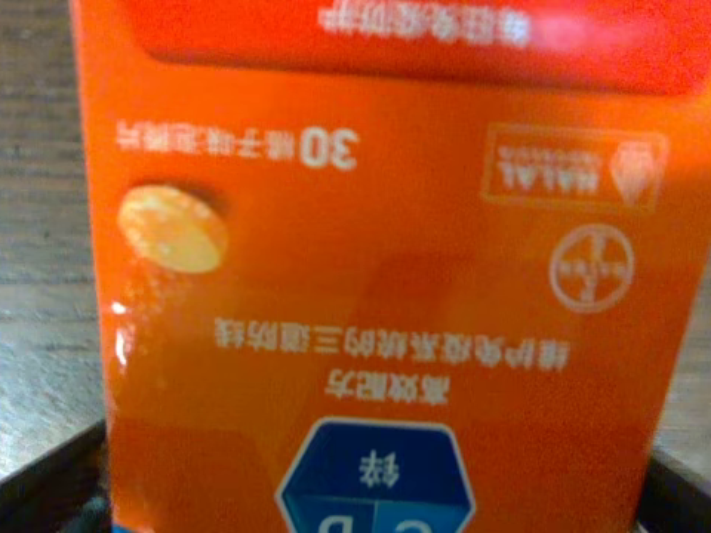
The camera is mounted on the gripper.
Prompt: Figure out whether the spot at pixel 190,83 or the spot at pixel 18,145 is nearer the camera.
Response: The spot at pixel 190,83.

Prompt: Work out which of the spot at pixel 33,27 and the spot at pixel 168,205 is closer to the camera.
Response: The spot at pixel 168,205.

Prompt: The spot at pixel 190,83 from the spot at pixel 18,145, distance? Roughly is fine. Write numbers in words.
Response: Seven centimetres.

